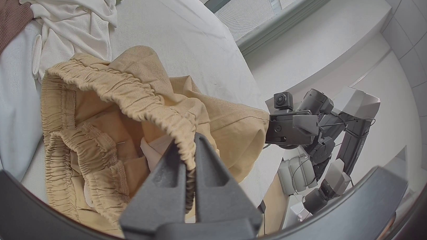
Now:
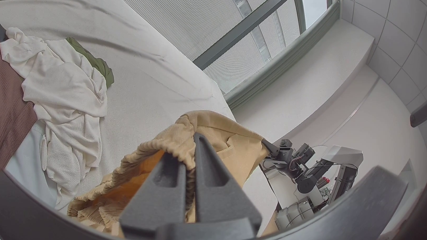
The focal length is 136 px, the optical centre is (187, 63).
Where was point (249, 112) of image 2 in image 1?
[260, 60]
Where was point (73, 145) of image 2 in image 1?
[75, 42]
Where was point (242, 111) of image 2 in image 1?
[253, 59]
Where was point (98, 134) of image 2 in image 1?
[107, 38]
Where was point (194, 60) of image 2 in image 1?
[204, 3]
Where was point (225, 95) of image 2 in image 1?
[236, 41]
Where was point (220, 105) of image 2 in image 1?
[232, 47]
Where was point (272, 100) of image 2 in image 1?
[283, 50]
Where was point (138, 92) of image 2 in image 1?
[151, 14]
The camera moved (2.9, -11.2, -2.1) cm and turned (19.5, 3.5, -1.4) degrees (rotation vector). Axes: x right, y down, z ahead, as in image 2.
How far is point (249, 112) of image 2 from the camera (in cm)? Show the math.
Same point in image 1: (260, 60)
Lens distortion: too large to triangulate
Depth ~ 192.0 cm
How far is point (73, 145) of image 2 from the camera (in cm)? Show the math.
Same point in image 1: (75, 42)
Lens distortion: too large to triangulate
Depth ~ 15.6 cm
